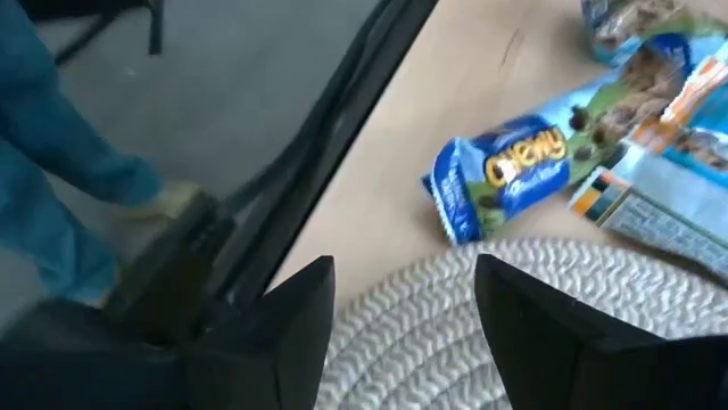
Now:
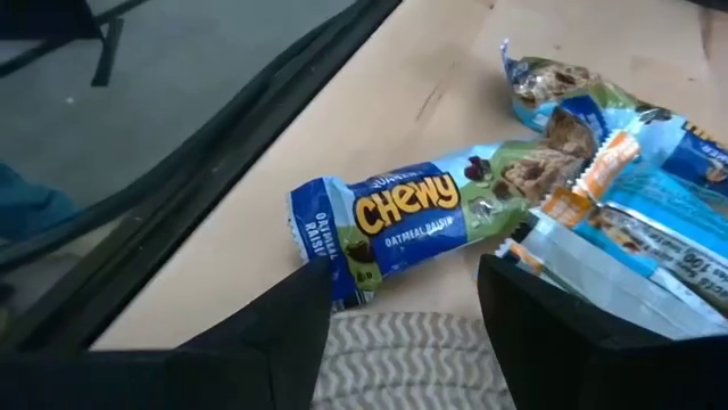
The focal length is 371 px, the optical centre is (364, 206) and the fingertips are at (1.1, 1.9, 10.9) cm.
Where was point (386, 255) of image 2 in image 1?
[509, 202]
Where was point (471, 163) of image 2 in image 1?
[573, 113]
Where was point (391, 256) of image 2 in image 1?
[513, 203]
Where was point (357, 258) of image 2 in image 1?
[486, 206]
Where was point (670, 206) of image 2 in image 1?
out of view
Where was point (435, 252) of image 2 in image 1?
[545, 194]
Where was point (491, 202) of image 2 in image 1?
[591, 148]
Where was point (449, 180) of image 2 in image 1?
[558, 132]
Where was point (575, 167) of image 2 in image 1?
[663, 104]
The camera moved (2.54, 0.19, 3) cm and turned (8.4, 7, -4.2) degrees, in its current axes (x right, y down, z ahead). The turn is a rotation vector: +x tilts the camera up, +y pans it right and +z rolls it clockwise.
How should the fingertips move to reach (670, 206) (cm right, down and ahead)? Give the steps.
In image 1: out of view, so can't triangulate
Depth ≈ 12.1 cm
Right of the camera = (x - centre x) · depth / focal length = (670 - 364) · 12.1 / 371 = 10.0 cm
Down from the camera = (y - centre y) · depth / focal length = (206 - 206) · 12.1 / 371 = 0.0 cm
Offset = (right, down, depth) - fingertips = (10.0, 0.0, 12.1) - (1.1, 1.9, 10.9) = (8.9, -1.9, 1.2) cm
If I closed now, would that point be between the fingertips? no
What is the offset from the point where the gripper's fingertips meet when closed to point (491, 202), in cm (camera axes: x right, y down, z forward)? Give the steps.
In image 1: (591, 148)
Lens distortion: too large to triangulate
Depth ≈ 12.0 cm
Right of the camera = (x - centre x) · depth / focal length = (491 - 364) · 12.0 / 371 = 4.1 cm
Down from the camera = (y - centre y) · depth / focal length = (202 - 206) · 12.0 / 371 = -0.1 cm
Offset = (right, down, depth) - fingertips = (4.1, -0.1, 12.0) - (1.1, 1.9, 10.9) = (3.0, -2.0, 1.1) cm
If I closed now, would that point be between the fingertips? no
